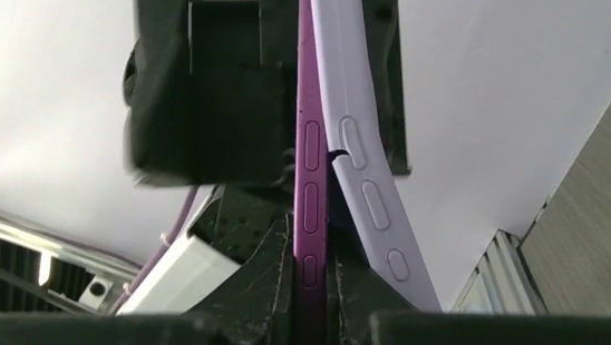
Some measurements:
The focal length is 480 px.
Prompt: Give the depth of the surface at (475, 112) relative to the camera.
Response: 0.650 meters

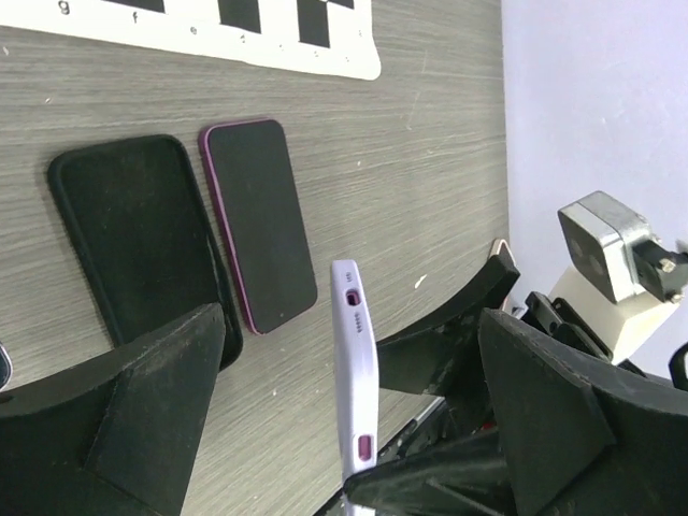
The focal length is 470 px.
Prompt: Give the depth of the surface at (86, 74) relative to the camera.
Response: 0.244 meters

